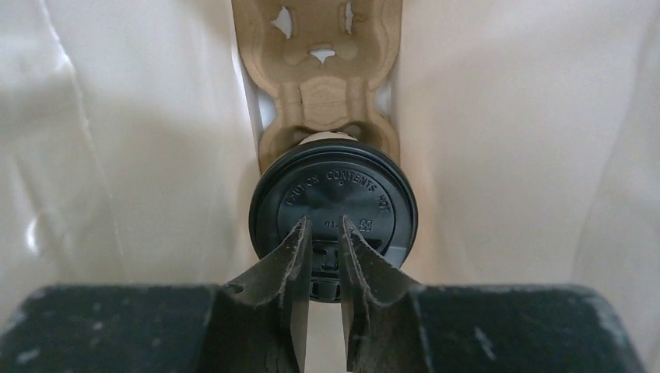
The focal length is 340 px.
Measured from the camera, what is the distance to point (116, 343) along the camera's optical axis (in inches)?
1.20

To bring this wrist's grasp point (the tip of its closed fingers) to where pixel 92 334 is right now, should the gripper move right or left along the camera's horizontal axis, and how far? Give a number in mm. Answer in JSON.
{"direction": "left", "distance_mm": 20}

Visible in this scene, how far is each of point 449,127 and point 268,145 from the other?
0.107 m

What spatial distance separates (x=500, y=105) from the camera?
0.643ft

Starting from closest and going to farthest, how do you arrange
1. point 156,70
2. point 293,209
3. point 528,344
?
point 528,344 < point 293,209 < point 156,70

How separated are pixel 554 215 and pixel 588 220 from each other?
0.023 m

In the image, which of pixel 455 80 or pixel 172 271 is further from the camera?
pixel 172 271

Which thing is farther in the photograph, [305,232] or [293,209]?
[293,209]

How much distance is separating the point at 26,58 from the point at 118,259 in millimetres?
127

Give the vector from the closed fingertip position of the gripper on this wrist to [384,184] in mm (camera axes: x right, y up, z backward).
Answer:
(29, 18, -15)

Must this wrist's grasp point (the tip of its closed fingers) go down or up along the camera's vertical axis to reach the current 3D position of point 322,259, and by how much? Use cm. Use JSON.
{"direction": "down", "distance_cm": 1.9}

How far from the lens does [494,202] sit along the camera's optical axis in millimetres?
208

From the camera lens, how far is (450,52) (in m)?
0.189

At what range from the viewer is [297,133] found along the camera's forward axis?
0.626ft

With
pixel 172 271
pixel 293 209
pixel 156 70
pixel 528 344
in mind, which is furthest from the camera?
pixel 172 271

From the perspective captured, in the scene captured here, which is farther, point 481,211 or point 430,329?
point 481,211

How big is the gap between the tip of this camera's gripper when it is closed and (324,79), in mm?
81

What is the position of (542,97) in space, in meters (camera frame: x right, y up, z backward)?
(0.126, 0.053, -0.196)

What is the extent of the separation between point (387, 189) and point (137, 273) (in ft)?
0.581

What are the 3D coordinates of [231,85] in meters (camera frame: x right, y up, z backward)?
(-0.055, 0.058, -0.192)

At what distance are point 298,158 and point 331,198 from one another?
2.6 centimetres

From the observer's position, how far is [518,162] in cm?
20.3

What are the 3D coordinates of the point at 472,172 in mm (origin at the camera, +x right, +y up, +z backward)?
(88, 9, -205)

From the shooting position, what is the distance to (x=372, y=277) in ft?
0.275

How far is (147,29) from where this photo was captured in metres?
0.182

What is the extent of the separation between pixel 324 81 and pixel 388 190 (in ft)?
0.224

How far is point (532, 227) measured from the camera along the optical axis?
0.211 m
